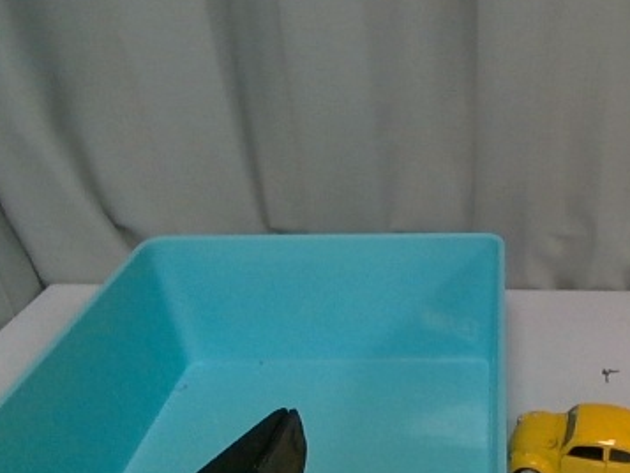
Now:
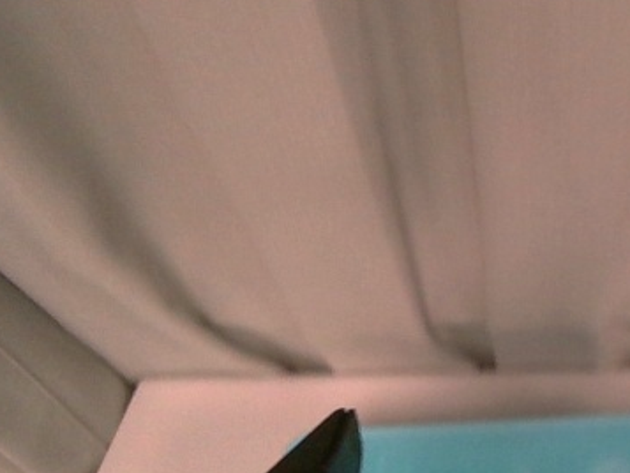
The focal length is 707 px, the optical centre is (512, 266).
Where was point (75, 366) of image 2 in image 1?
[8, 253]
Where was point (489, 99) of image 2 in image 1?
[290, 30]
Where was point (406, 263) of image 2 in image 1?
[249, 165]
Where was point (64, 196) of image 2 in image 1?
[34, 90]
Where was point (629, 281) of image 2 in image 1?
[398, 191]
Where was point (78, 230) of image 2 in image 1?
[38, 118]
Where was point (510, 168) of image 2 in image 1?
[307, 82]
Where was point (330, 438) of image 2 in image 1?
on the gripper
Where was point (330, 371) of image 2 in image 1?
hidden
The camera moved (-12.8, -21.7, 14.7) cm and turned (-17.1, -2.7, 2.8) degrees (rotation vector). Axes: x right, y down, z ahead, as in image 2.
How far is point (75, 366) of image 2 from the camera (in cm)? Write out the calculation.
Same point in image 1: (8, 253)
Lens distortion: too large to triangulate
Estimated depth ≈ 40.9 cm
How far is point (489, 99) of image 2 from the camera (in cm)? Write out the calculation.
Same point in image 1: (290, 30)
Lens distortion: small
Without the rotation = (290, 30) rotated by (17.1, 2.7, -2.8) degrees = (275, -220)
Parallax in y = -220 − 99 = -319 px
Pixels from centre = -220 − 266 = -486 px
Depth = (focal length × move down − pixels from centre × move ahead) ÷ parallax = (707 × (-21.7) − (-486) × 14.7) ÷ (-319) = (-15341.9 − (-7144.2)) ÷ (-319) = -8197.7 ÷ (-319) = 25.7 cm
